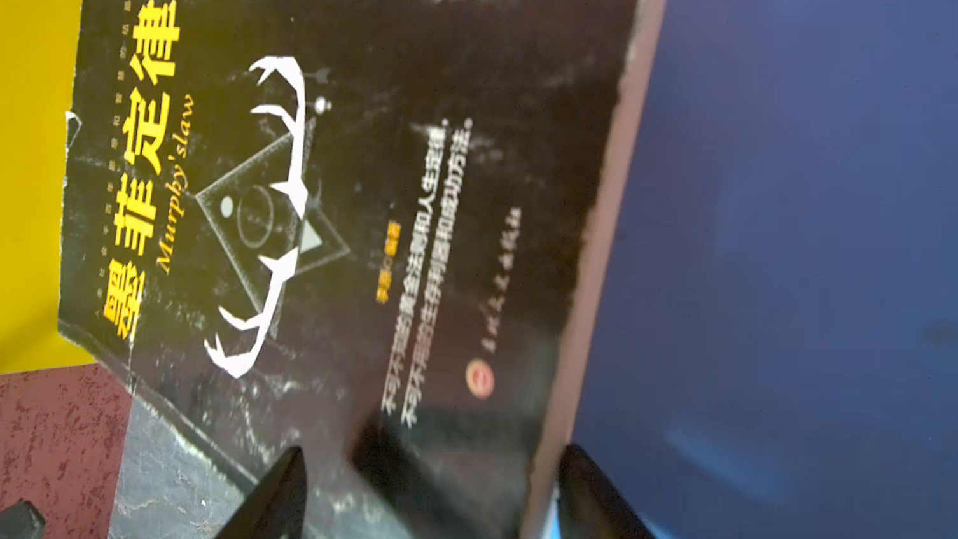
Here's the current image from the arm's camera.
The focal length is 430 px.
how far the black book seen at (354, 118) from gripper fingers
Report lengths in mm. Format: JSON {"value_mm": 78}
